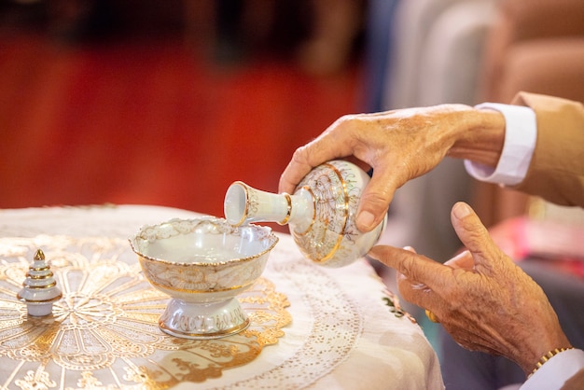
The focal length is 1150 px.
> wondering how long the gold finial ornament is
a. 29 millimetres
b. 16 millimetres
c. 92 millimetres
d. 52 millimetres
d.
> how wide would u say the gold finial ornament is
a. 86 millimetres
b. 17 millimetres
c. 29 millimetres
d. 50 millimetres
c.
> how far the gold bracelet located at (547, 358) from the white ceramic pedestal bowl located at (202, 272)
a. 91 millimetres
b. 51 millimetres
c. 163 millimetres
d. 291 millimetres
d.
